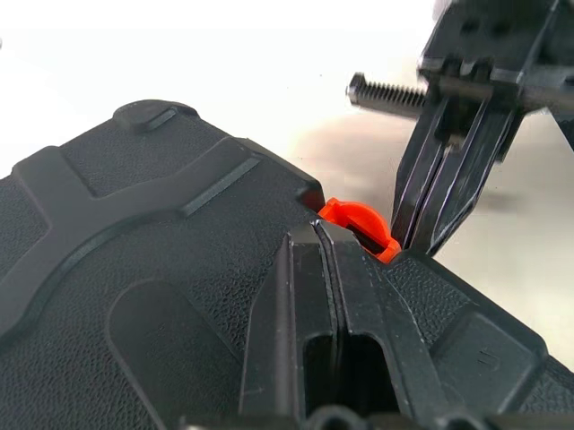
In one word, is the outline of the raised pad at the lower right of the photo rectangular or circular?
Rectangular
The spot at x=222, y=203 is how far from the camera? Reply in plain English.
It's about 0.131 metres away.
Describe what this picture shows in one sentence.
Dark gripper fingers are positioned around a small orange part on the edge of a textured black plastic object, which rests on a pale surface.
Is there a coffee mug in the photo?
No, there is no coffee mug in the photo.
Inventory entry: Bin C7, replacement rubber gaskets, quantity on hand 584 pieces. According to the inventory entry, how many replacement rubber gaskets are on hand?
There are 584 pieces on hand.
